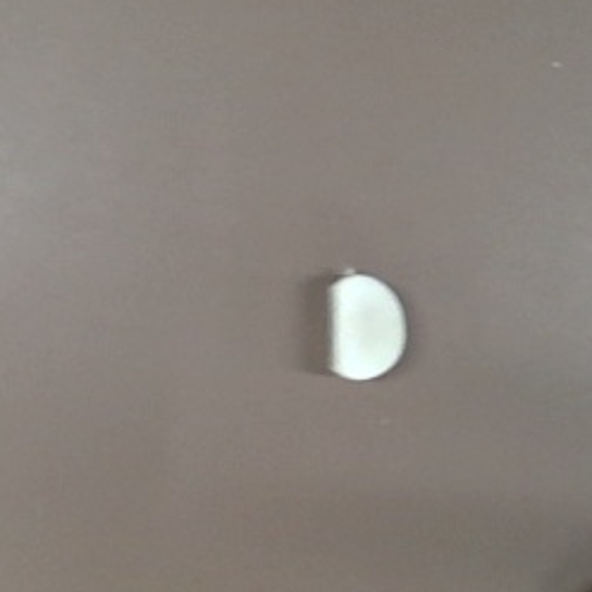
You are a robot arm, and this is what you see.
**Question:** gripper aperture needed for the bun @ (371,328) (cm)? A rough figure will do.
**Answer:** 5

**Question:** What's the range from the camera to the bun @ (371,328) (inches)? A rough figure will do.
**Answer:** 22

